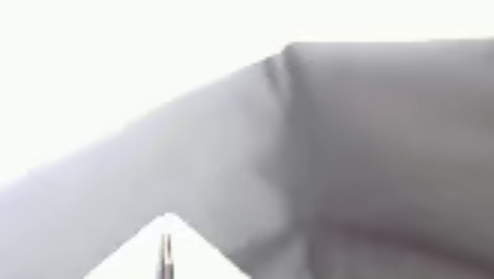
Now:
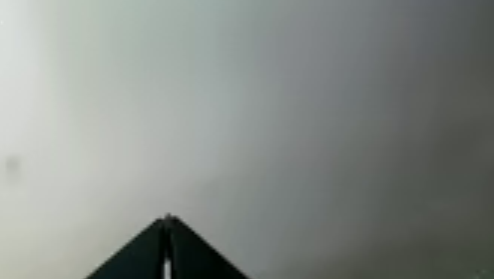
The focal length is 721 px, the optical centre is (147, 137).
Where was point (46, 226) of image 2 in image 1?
out of view
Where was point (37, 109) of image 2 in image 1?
out of view
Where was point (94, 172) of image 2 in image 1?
out of view
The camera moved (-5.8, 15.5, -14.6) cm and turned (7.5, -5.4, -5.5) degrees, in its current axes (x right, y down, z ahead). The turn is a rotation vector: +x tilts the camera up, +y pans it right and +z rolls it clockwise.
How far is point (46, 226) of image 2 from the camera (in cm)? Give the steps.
Match in image 1: out of view, so can't triangulate
Depth ≈ 39.2 cm
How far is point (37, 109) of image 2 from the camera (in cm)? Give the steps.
Match in image 1: out of view, so can't triangulate
Depth ≈ 38.9 cm
